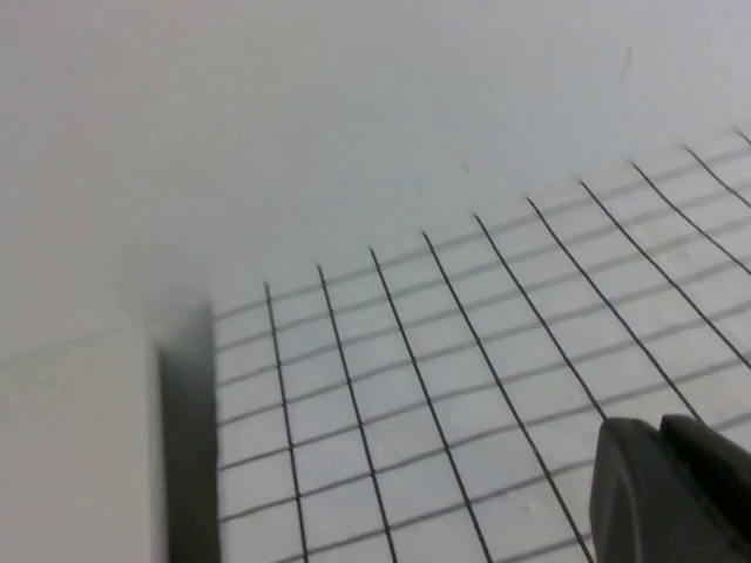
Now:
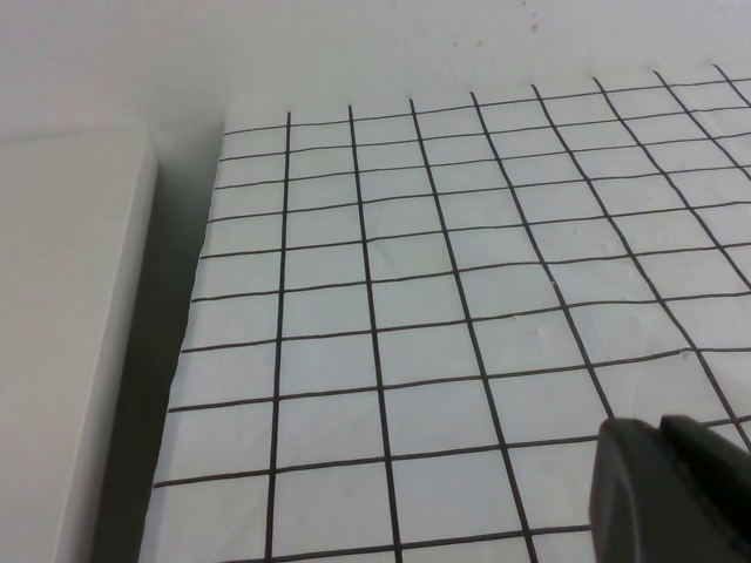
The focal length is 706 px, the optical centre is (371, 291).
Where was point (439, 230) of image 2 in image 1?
[424, 402]
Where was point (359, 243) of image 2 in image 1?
[357, 429]
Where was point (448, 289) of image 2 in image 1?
[444, 469]
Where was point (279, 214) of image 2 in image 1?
[279, 406]
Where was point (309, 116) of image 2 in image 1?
[285, 284]
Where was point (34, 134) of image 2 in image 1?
[38, 350]
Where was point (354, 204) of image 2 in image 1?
[344, 384]
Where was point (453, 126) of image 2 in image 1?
[417, 277]
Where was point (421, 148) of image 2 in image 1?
[393, 307]
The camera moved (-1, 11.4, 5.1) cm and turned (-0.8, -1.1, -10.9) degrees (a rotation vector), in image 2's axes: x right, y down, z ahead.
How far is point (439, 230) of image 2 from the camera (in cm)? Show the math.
Match in image 1: (424, 402)
Lens distortion: small
Corrected for the turn = (424, 402) rotated by (0.8, 1.1, 10.9) degrees = (416, 401)
Disparity in y = 401 − 230 = 171 px
Pixels from centre = 401 − 291 = 110 px
Depth = (focal length × move down − pixels from centre × move ahead) / disparity = (706 × 11.4 − 110 × 5.1) / 171 = (8048.4 − 561) / 171 = 7487.4 / 171 = 43.8 cm
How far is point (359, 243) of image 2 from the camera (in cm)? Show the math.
Match in image 1: (357, 429)
Lens distortion: small
Corrected for the turn = (357, 429) rotated by (0.8, 1.1, 10.9) degrees = (346, 415)
Disparity in y = 415 − 243 = 172 px
Pixels from centre = 415 − 291 = 124 px
Depth = (focal length × move down − pixels from centre × move ahead) / disparity = (706 × 11.4 − 124 × 5.1) / 172 = (8048.4 − 632.4) / 172 = 7416 / 172 = 43.1 cm
